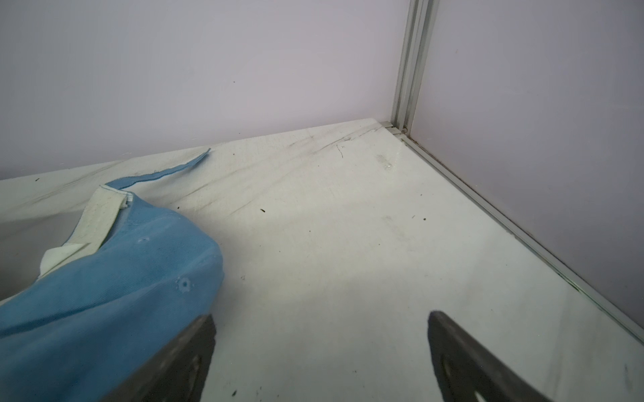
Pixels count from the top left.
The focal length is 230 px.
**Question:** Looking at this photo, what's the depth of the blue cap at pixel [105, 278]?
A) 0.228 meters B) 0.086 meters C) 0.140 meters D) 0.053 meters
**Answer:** C

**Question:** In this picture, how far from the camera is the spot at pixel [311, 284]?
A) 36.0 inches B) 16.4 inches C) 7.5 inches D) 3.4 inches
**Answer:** C

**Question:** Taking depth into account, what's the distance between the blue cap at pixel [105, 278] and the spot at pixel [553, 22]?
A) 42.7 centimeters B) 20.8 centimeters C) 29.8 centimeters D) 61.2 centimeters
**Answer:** A

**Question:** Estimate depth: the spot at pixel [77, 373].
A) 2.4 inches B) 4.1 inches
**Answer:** B

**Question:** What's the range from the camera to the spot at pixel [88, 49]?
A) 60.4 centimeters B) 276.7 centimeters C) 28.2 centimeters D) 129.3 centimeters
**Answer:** C

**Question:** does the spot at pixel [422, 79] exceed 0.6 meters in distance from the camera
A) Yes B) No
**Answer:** B

